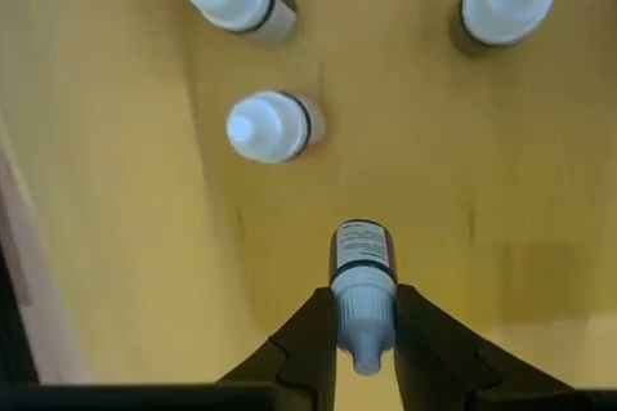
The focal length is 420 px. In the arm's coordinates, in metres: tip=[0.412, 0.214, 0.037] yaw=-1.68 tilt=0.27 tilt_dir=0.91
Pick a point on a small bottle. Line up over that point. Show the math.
Small bottle: at (362, 258)
Going straight down, the gripper lands at: (368, 308)
Gap right in the image ≈ -0.002 m
Gap up in the image ≈ 0.014 m
Image right, in the arm's axes = (cos(yaw), sin(yaw)) = (cos(-1.68), sin(-1.68)) = (-0.109, -0.994)
Image up, in the arm's axes = (-sin(yaw), cos(yaw)) = (0.994, -0.109)
Move = gap right × image right + gap up × image up = -0.002 × (-0.109, -0.994) + 0.014 × (0.994, -0.109) = (0.014, 0.000) m
Target = tip + move = (0.412, 0.214) + (0.014, 0.000) = (0.426, 0.214) m
Length of the move = √(0.014² + 0.000²) = 0.014 m
Lined up already (within 0.02 m)? 0.014 < 0.02, so yes
